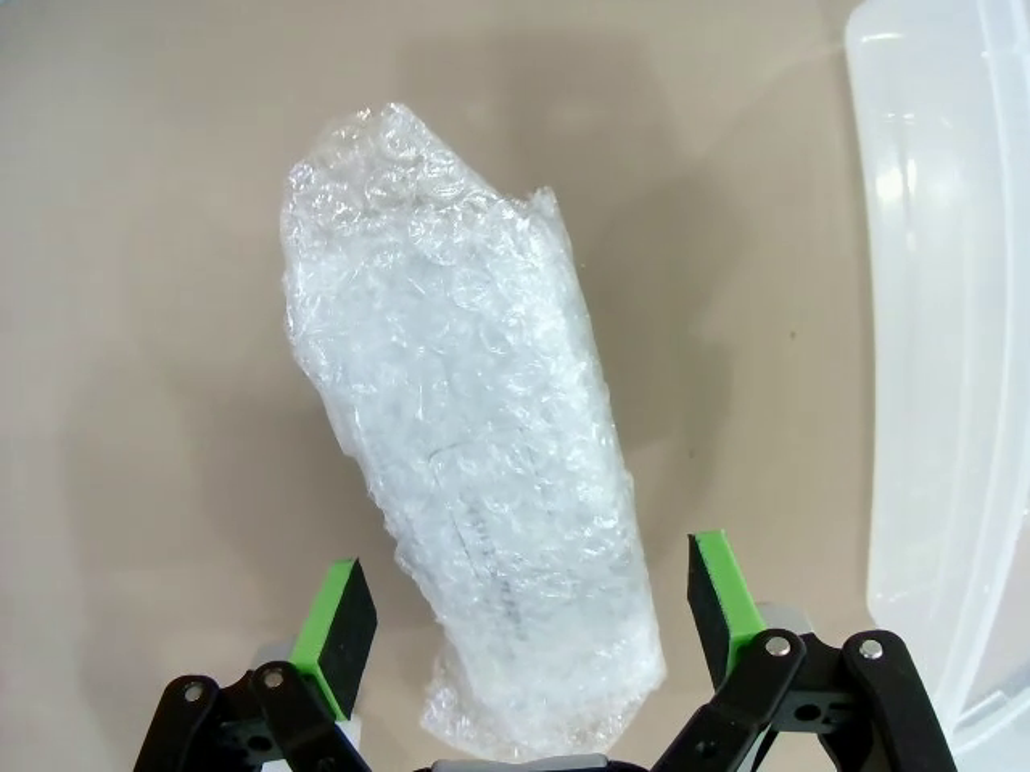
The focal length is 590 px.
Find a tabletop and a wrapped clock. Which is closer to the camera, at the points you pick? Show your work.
Tabletop: pixel (161, 322), depth ≈ 17.5 cm
Wrapped clock: pixel (467, 467), depth ≈ 11.5 cm
Comparison: 11.5 < 17.5
Closer to the camera: wrapped clock
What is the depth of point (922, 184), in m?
0.190
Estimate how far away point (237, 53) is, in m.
0.150
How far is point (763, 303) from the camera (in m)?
0.200
